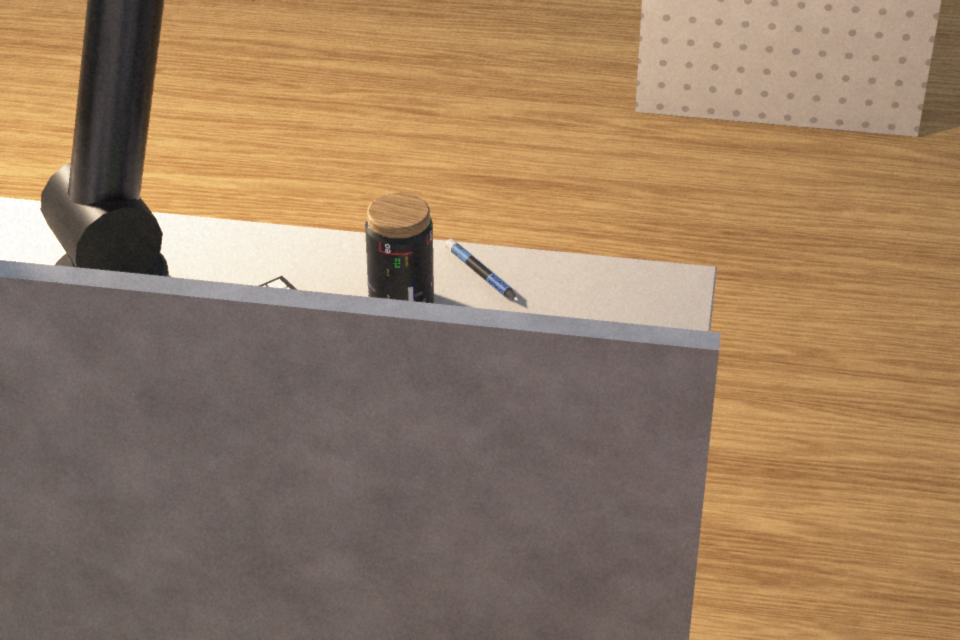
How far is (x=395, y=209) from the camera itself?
6.864 feet

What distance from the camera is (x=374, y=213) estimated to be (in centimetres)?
208.6

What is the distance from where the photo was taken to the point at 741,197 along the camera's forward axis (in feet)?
11.51

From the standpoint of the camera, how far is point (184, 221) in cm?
230.1

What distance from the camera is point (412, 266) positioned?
6.883 feet

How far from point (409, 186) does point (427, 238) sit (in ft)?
4.76

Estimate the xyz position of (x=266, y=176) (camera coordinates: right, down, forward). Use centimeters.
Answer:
(-39.6, -26.6, 355.8)

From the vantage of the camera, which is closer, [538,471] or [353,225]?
[538,471]

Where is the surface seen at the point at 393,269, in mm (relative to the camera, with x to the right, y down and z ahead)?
(-95, -55, 2097)

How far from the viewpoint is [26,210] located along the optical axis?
7.604ft

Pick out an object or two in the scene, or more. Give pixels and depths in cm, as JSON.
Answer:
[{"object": "marker", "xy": [480, 269], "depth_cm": 220.9}]

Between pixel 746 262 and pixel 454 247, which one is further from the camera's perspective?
pixel 746 262

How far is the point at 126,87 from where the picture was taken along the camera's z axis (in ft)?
6.56

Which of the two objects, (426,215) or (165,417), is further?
(426,215)

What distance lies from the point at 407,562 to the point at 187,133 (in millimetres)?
2259

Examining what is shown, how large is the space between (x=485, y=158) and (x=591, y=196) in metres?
0.23

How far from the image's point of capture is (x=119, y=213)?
2.06 meters

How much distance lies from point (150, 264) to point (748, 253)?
59.36 inches
